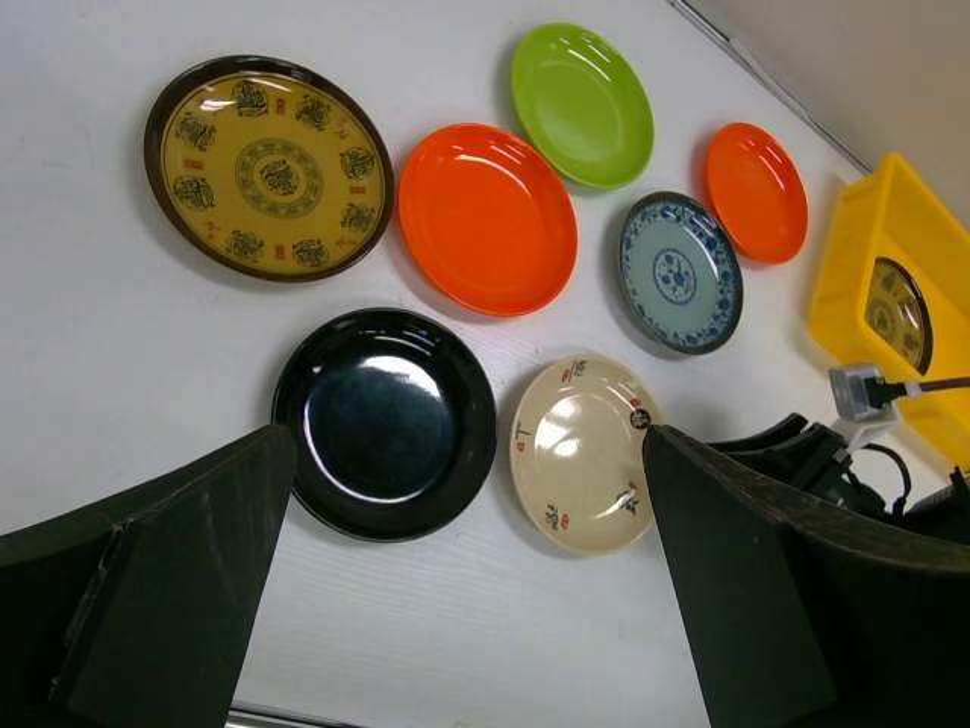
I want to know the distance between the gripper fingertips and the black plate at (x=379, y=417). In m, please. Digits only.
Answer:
0.248
